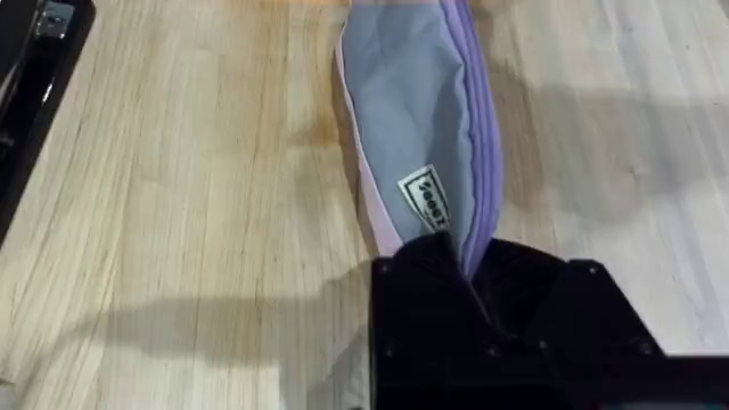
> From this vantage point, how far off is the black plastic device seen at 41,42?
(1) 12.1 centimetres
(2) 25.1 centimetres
(2) 25.1 centimetres
